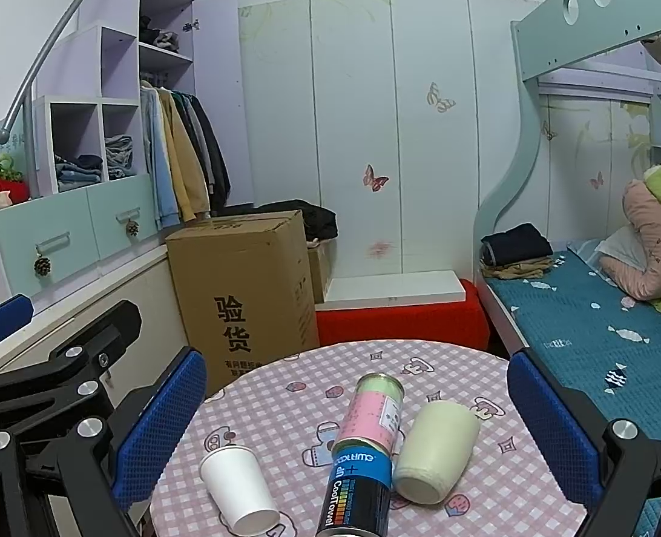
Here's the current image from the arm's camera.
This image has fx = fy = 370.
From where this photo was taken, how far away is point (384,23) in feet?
approx. 5.0 feet
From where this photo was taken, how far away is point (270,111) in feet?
approx. 5.6 feet
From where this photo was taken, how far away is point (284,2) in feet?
approx. 5.0 feet
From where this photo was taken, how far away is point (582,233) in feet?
approx. 5.6 feet
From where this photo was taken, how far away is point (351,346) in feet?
approx. 2.3 feet
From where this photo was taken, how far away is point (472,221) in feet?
approx. 5.8 feet
